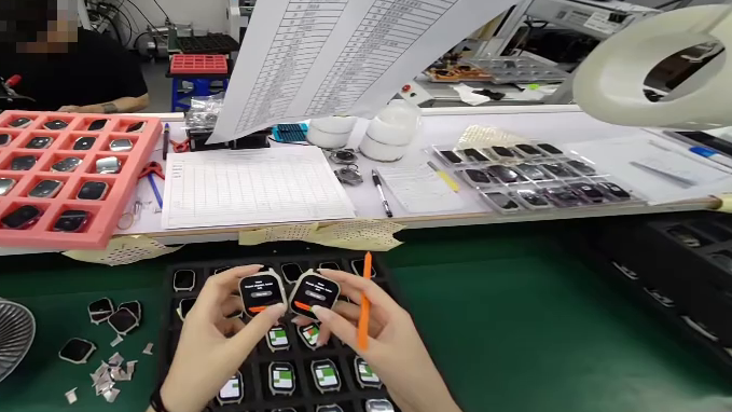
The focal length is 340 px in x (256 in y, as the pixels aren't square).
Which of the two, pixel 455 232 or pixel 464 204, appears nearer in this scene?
pixel 464 204

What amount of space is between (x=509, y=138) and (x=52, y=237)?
0.92 meters

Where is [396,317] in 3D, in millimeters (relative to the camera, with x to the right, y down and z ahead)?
(19, 116, 323)

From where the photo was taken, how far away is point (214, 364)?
254 millimetres

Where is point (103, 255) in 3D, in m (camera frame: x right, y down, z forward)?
(-0.407, 0.114, 0.475)

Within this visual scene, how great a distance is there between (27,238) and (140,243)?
0.491 ft

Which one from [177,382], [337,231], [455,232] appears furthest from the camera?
[455,232]

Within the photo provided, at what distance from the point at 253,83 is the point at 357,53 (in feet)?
0.35

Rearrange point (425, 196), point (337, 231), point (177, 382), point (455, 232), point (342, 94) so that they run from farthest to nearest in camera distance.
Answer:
1. point (455, 232)
2. point (425, 196)
3. point (337, 231)
4. point (342, 94)
5. point (177, 382)

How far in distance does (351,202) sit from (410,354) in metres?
0.34

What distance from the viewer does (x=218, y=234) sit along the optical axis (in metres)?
0.49

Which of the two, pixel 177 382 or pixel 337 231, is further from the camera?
pixel 337 231

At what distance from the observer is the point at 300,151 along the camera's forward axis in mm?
669

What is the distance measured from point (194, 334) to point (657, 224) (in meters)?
1.00

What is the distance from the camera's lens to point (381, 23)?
0.25 metres

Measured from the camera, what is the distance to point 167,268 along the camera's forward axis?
0.62m

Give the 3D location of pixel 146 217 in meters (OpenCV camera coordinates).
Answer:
(-0.322, 0.031, 0.460)

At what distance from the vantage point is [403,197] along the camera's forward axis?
648 mm

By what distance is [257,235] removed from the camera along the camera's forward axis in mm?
534

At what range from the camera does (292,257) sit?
0.75m

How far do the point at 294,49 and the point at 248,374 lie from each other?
610 millimetres

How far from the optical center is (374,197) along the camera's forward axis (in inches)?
24.67
